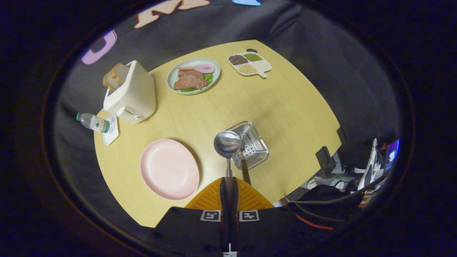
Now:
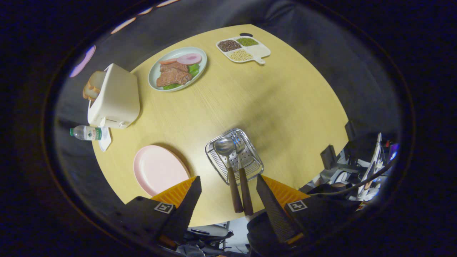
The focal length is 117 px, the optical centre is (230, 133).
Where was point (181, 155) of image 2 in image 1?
[192, 150]
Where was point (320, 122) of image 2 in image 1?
[314, 127]
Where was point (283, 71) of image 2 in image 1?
[282, 84]
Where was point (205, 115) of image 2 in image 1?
[216, 117]
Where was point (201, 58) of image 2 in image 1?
[214, 68]
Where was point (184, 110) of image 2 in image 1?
[198, 111]
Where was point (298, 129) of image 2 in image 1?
[294, 132]
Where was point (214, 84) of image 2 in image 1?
[225, 92]
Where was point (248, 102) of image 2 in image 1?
[253, 108]
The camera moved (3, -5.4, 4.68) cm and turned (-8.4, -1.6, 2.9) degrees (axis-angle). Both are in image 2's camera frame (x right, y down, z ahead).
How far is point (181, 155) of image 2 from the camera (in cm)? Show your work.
Match in image 1: (192, 150)
Lens distortion: too large to triangulate
Depth by eye: about 29.6 cm
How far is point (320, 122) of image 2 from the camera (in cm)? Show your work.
Match in image 1: (314, 127)
Lens distortion: too large to triangulate
Depth by eye: about 28.9 cm
